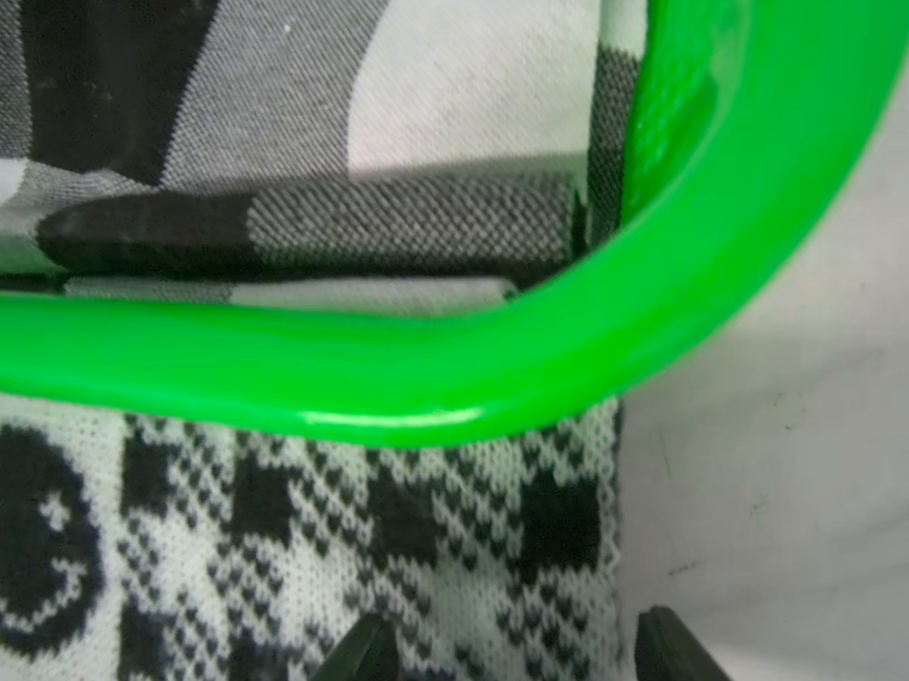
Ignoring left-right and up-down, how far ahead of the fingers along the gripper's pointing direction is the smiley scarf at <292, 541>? roughly 2.1 cm
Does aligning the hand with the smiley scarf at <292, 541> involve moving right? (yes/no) no
